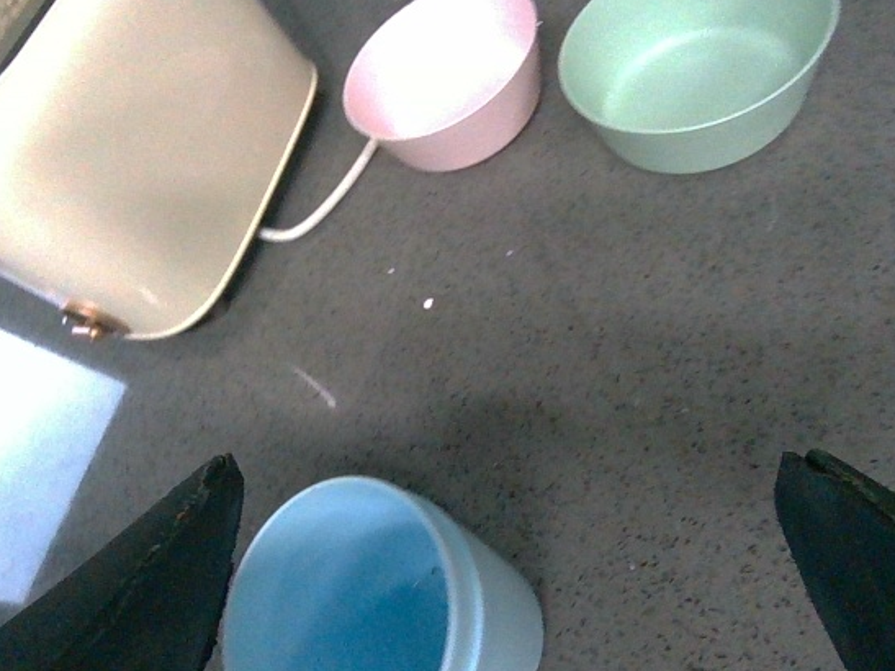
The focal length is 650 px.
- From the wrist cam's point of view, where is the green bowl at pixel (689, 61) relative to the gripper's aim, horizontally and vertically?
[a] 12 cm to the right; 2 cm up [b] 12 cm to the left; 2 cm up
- a
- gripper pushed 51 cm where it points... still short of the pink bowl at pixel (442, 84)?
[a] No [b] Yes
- a
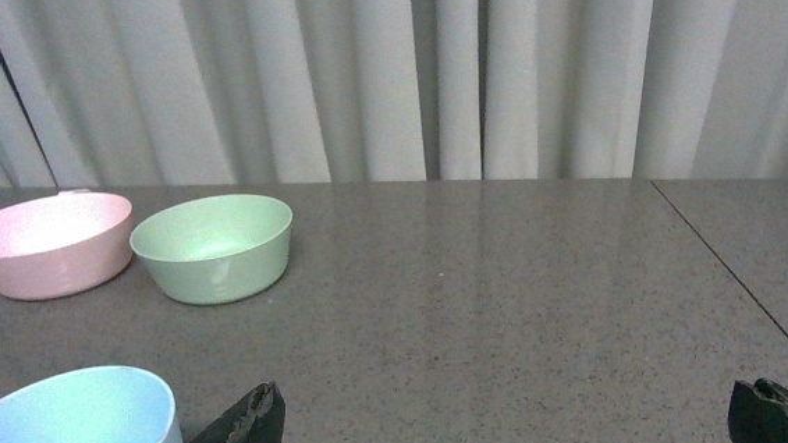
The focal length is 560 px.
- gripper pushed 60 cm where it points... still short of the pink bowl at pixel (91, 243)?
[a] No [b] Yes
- a
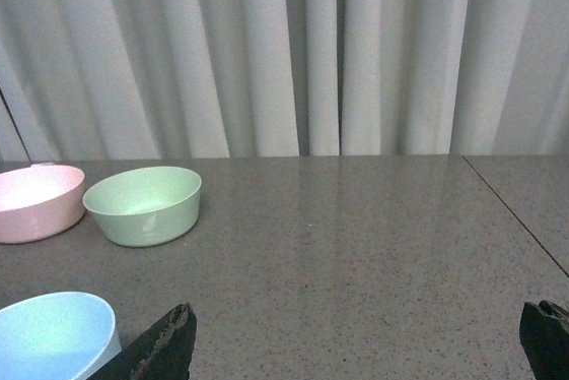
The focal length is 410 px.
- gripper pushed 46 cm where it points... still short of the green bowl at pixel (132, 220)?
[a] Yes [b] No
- b
